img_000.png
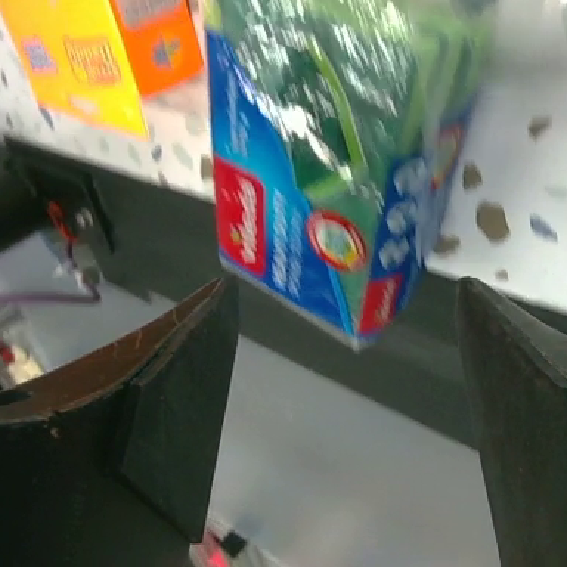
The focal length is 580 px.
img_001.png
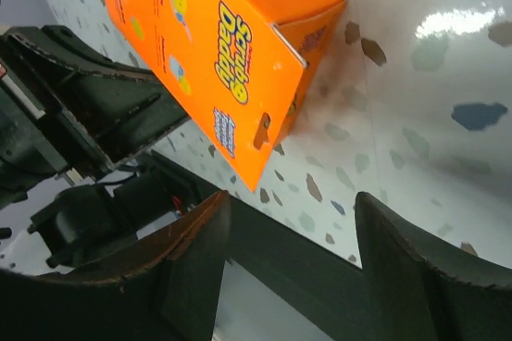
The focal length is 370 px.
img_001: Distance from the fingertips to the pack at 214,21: three inches.
